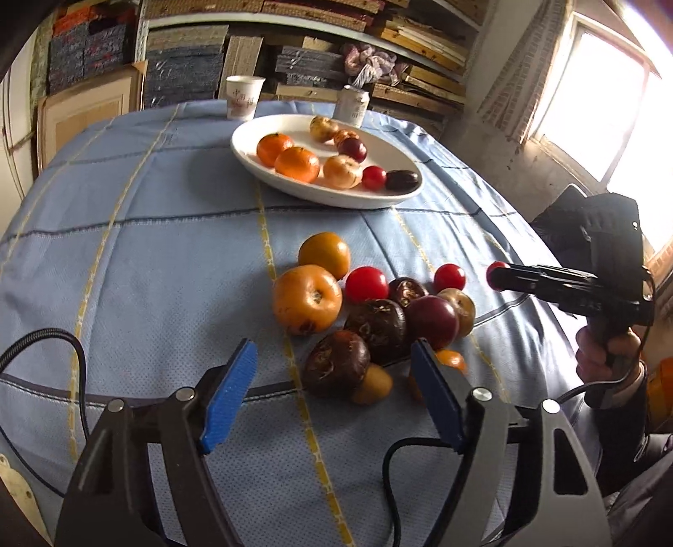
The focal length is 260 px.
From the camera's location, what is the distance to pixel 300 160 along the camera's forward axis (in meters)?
0.237

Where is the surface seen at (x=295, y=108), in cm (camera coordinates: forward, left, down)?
(49.7, 8.5, -38.6)

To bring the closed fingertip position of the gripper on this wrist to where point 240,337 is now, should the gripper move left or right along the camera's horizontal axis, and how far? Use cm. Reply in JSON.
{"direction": "left", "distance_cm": 5.9}

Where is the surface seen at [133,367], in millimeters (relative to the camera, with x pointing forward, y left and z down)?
(118, 124, 56)

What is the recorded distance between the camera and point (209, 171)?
0.864ft

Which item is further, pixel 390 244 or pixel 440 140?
pixel 440 140

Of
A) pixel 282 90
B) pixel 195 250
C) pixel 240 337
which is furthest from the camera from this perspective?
pixel 282 90

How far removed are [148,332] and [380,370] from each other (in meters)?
0.151

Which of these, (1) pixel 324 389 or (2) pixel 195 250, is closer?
(1) pixel 324 389

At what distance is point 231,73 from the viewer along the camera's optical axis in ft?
2.944

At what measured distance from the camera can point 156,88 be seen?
0.758 meters

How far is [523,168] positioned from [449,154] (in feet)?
3.534

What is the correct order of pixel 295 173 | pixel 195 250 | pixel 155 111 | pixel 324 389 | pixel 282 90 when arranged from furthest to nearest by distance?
pixel 282 90 → pixel 155 111 → pixel 295 173 → pixel 195 250 → pixel 324 389

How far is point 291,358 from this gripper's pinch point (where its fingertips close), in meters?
0.040

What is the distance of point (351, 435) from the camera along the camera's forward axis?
0.132 meters

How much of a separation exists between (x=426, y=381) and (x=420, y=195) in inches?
12.62

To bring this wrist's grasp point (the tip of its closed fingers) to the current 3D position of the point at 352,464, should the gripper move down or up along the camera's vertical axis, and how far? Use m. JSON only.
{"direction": "down", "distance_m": 0.073}

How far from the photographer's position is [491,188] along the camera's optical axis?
0.467 metres

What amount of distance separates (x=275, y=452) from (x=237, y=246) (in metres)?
0.157

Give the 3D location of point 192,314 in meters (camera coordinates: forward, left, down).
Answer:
(0.155, 0.095, 0.025)

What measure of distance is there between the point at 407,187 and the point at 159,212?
28.0cm

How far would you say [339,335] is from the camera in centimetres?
13.8

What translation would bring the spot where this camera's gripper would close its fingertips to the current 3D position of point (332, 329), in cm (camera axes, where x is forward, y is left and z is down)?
(4.7, 0.0, 0.1)

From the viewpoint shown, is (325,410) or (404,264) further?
(404,264)

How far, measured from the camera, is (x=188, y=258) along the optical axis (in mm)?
181

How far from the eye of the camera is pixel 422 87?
1.131 meters

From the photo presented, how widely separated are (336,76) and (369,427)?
1.488 meters
